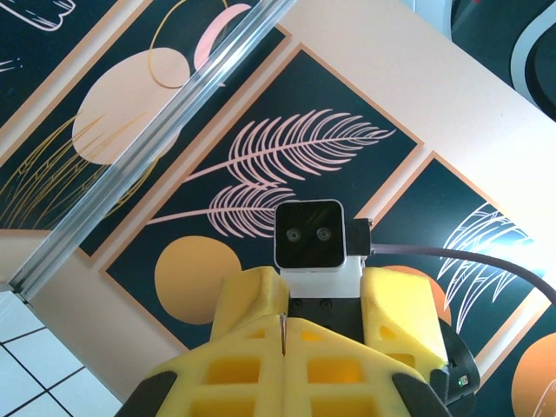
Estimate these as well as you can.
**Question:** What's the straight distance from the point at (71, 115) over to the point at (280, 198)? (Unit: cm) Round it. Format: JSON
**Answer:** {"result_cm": 38}

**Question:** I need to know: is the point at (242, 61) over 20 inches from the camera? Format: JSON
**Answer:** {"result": true}

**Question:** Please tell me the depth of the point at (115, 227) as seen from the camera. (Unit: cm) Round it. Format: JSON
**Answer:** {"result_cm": 70}

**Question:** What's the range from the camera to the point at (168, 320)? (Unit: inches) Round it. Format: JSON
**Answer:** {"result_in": 27}

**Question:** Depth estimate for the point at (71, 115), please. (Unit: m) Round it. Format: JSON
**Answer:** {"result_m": 0.50}

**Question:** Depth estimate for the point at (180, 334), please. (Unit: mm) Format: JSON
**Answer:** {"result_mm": 685}

